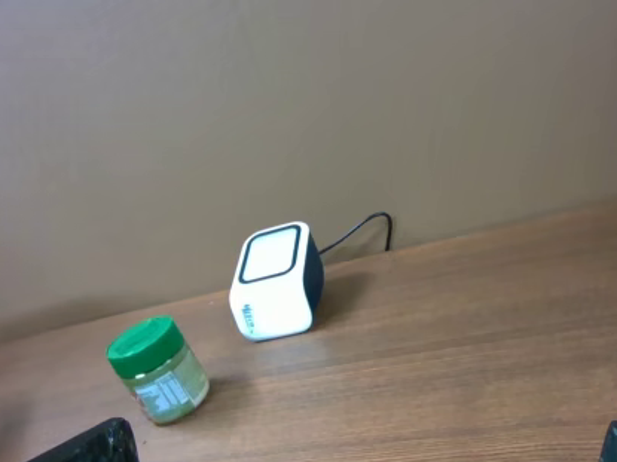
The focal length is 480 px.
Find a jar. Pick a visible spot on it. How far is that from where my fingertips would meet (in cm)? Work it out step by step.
Where the fingertips would meet: at (367, 443), depth ≈ 9.5 cm
Jar: at (153, 361), depth ≈ 42.8 cm
Ahead = object depth − fingertip depth = 42.8 − 9.5 = 33.3 cm
Right of the fingertips ≈ -19.1 cm
Down from the fingertips ≈ 5.0 cm
Straight-line distance = √(ahead² + right² + down²) = √(33.3² + (-19.1)² + 5.0²) = 38.7 cm
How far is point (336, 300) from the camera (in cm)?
57.1
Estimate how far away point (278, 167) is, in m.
0.623
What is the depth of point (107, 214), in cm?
69.3
